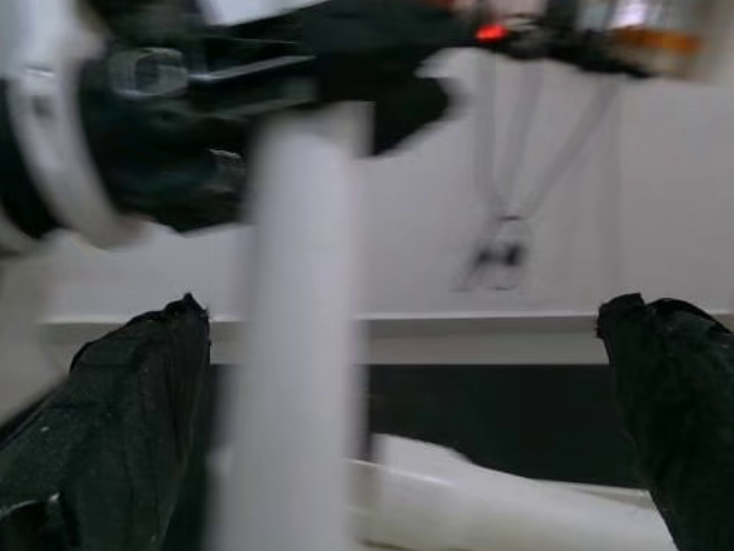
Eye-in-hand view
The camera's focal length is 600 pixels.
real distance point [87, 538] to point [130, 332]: 34 millimetres.
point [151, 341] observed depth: 86 millimetres.
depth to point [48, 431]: 66 millimetres.
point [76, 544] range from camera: 64 millimetres.
